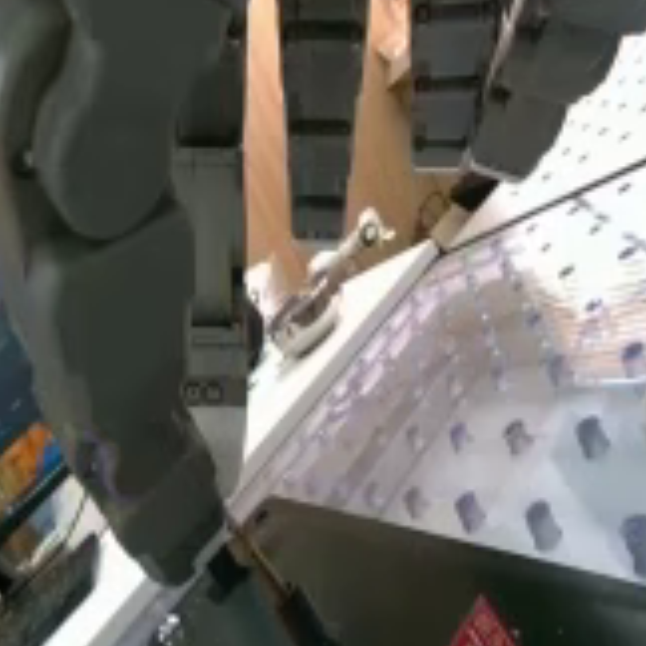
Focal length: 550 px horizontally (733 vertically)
Relative to the camera, the spot at [356, 572] sits at a depth of 150 mm.
Between the spot at [380, 496] and the dark plate near [384, 600], the one lying at greater depth is the spot at [380, 496].
Measured from the camera, the spot at [608, 273] is 201 mm away.
The spot at [209, 608] appears at a camera distance of 196 mm.
